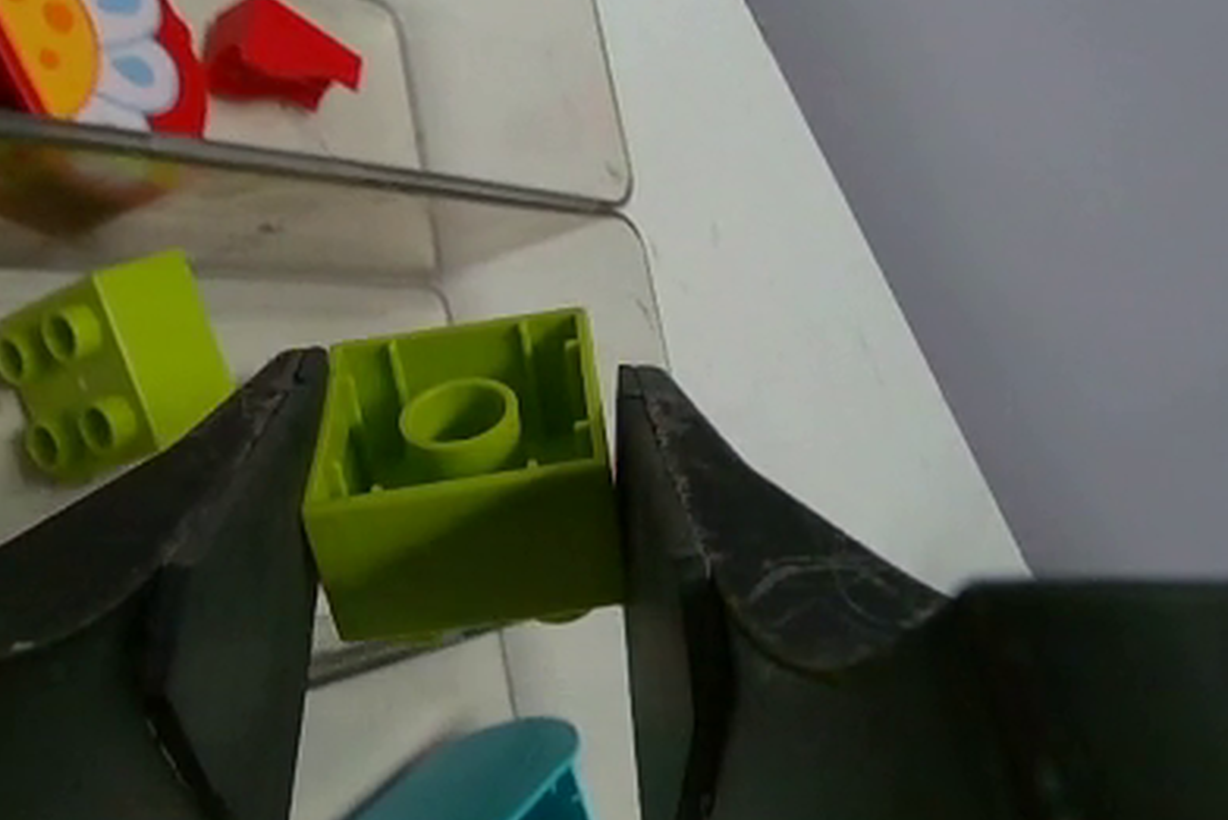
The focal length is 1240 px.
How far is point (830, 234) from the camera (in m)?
0.535
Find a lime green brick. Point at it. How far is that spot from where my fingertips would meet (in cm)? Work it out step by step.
Where the fingertips would meet: at (475, 389), depth ≈ 14.9 cm
Lime green brick: at (114, 366), depth ≈ 20.1 cm
Ahead = object depth - fingertip depth = 20.1 - 14.9 = 5.2 cm
Right of the fingertips ≈ -6.1 cm
Down from the fingertips ≈ 0.2 cm
Total distance = sqrt(ahead^2 + right^2 + down^2) = sqrt(5.2^2 + (-6.1)^2 + 0.2^2) = 8.0 cm
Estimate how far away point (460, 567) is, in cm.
13.2
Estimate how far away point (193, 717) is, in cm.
8.5
